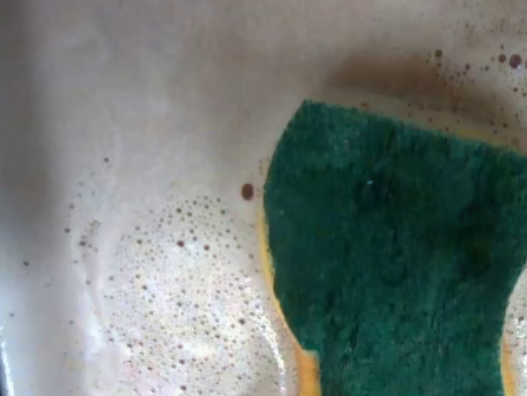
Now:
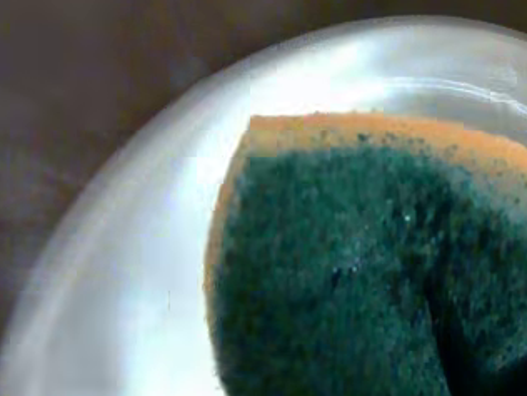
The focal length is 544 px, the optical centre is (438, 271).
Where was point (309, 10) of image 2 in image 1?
out of view
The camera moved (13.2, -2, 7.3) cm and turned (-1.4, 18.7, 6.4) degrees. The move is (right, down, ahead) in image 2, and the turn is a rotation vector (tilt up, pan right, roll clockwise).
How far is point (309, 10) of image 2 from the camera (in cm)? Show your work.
Match in image 1: out of view, so can't triangulate
Depth ≈ 12.6 cm
